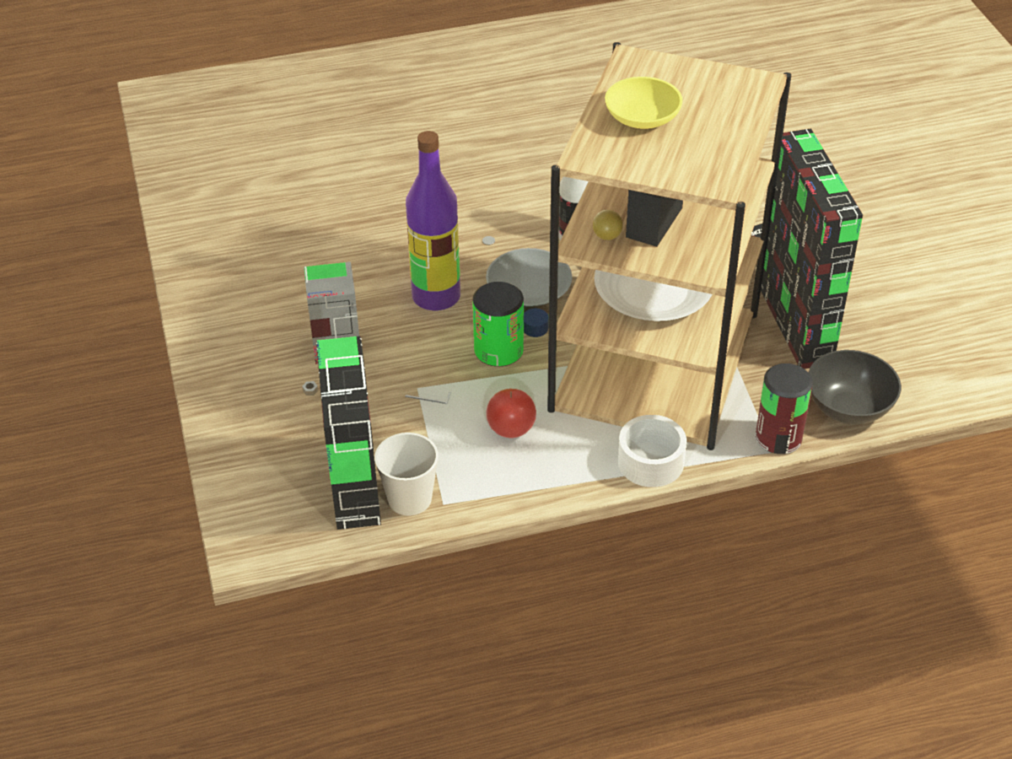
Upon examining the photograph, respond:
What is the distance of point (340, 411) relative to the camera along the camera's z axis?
202.4 cm

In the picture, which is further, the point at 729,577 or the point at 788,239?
the point at 729,577

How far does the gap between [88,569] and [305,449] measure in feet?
3.968

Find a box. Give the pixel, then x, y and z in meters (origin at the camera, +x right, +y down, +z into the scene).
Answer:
(348, 432), at (-0.199, 0.067, 2.018)

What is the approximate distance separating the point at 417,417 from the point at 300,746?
967mm

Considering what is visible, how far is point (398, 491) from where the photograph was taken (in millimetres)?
2120

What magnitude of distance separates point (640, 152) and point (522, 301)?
1.229 feet

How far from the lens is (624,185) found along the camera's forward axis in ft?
6.475

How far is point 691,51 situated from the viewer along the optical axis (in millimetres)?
2939

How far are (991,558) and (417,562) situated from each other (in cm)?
118.0

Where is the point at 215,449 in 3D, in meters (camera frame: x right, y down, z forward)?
(-0.410, 0.099, 2.255)

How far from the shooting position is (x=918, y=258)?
2529 millimetres

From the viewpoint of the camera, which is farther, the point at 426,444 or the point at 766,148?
the point at 766,148

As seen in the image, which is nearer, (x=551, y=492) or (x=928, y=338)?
(x=551, y=492)

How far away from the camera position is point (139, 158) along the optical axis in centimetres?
272.7

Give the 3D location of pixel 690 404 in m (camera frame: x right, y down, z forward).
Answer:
(0.265, 0.036, 2.293)

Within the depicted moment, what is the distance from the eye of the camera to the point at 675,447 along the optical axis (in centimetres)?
223.1

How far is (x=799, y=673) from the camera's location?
3.087 meters
